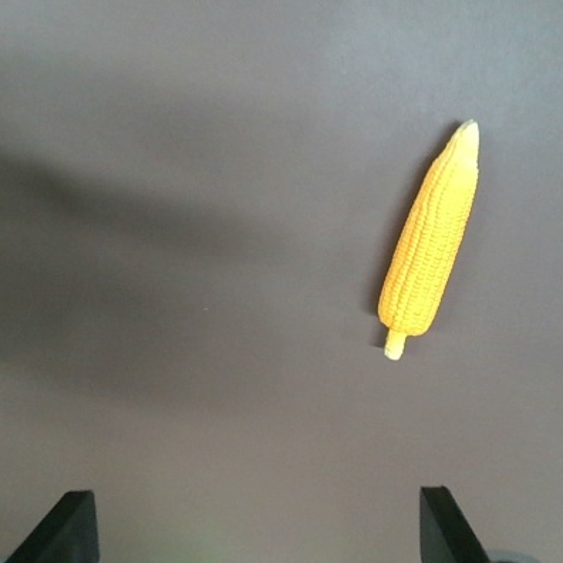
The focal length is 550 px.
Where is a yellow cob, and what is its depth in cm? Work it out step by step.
Position in the image: (440, 213)
Opposite edges: (389, 358), (471, 121)
Apparent span = √((471 − 389)² + (358 − 121)²) = 251 px
Physical span ≈ 21.2 cm
Distance from the camera = focal length × physical span / apparent span = 550 × 21.2 / 251 = 46.5 cm
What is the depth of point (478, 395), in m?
0.538
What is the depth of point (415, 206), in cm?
45.2
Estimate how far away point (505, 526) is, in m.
0.595
